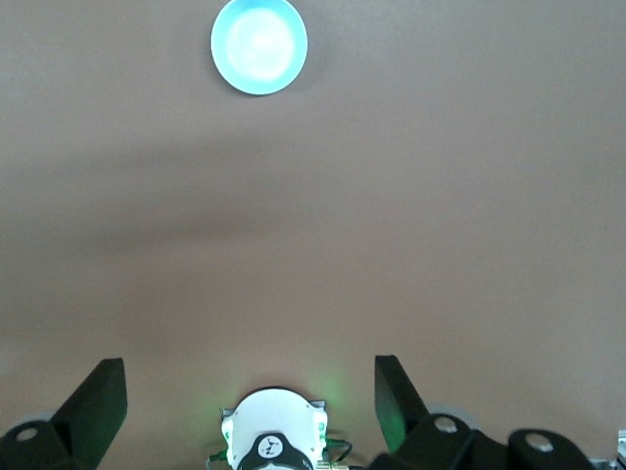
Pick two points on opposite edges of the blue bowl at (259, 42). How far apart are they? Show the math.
Real span ≈ 12.2 cm
Edge pixels: (210, 43), (308, 43)
Span in pixels = 308 − 210 = 98 px
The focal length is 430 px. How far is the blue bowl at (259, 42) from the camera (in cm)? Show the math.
Distance from the camera = focal length × real span ÷ span in pixels = 430 × 12.2 ÷ 98 = 53.5 cm
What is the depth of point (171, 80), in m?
0.571
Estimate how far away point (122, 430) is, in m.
0.759
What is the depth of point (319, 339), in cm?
70.4
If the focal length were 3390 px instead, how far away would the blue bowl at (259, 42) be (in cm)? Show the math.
Distance from the camera = focal length × real span ÷ span in pixels = 3390 × 12.2 ÷ 98 = 422.0 cm
